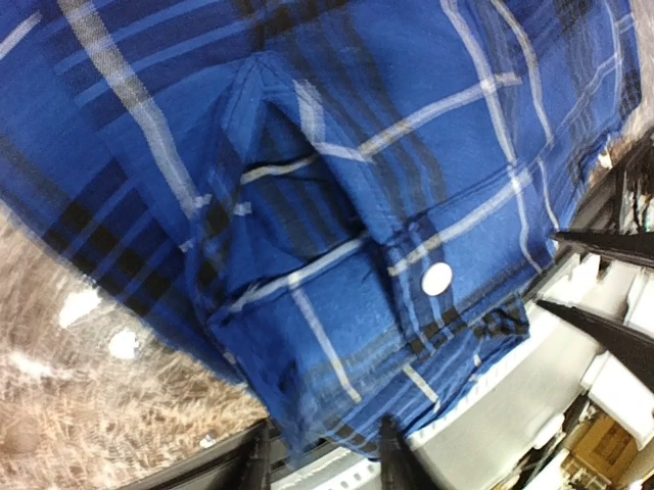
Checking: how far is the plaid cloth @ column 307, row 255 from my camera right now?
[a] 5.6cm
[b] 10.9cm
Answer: b
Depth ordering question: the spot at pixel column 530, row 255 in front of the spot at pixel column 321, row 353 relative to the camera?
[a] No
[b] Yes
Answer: a
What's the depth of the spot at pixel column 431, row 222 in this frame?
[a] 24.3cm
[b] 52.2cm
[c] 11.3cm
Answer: c
